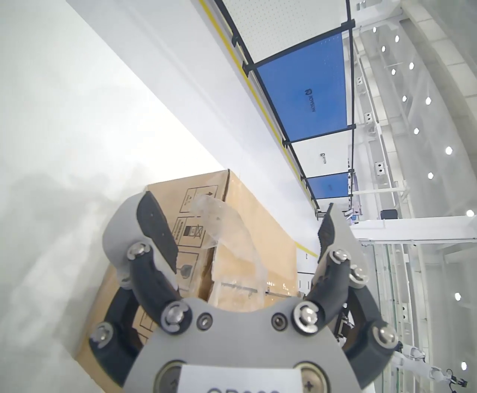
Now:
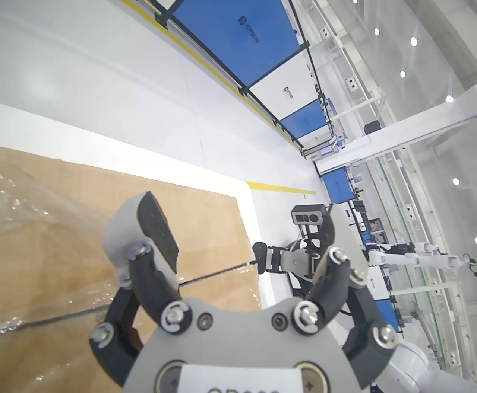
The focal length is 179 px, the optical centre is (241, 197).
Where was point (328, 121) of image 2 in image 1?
[350, 194]
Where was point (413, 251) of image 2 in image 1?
[400, 351]
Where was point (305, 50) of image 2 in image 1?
[350, 130]
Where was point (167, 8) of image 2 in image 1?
[254, 62]
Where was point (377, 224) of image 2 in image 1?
hidden
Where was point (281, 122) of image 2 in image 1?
[307, 180]
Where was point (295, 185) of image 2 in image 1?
[301, 242]
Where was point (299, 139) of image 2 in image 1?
[318, 200]
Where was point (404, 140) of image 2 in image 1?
[417, 238]
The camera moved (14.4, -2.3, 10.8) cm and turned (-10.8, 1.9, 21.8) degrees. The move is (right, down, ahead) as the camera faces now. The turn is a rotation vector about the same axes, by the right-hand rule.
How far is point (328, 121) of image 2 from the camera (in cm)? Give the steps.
In image 1: (350, 194)
Lens distortion: small
Without the rotation = (350, 194) rotated by (10.8, -1.9, -21.8) degrees = (331, 120)
Disparity in x = 331 - 328 = 3 px, too small to triangulate
Estimated depth ~ 411.8 cm
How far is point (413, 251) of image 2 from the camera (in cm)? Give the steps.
In image 1: (400, 351)
Lens distortion: too large to triangulate
Estimated depth ~ 160.1 cm
